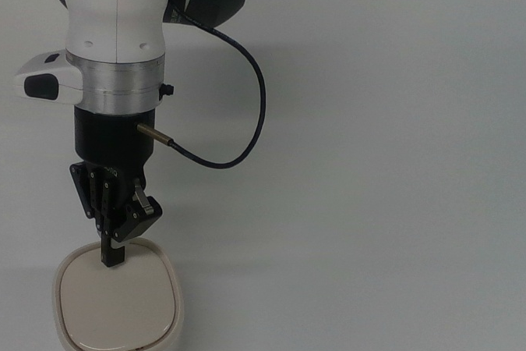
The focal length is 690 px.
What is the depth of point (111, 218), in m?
0.677
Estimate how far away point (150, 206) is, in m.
0.649
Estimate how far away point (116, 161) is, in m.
0.630
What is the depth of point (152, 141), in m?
0.652
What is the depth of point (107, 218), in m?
0.675
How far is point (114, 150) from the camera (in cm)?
62.5
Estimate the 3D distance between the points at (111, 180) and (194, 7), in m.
0.181
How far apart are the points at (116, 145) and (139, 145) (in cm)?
2.2
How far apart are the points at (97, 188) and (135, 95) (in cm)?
12.1
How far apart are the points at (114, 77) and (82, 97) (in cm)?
3.7
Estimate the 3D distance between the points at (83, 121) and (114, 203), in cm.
9.1
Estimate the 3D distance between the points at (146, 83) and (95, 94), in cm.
4.5
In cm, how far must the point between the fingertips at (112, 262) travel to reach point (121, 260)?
1.5
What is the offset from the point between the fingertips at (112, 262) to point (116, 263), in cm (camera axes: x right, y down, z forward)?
0.6, -0.1, -1.5
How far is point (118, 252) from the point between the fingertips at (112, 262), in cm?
2.5
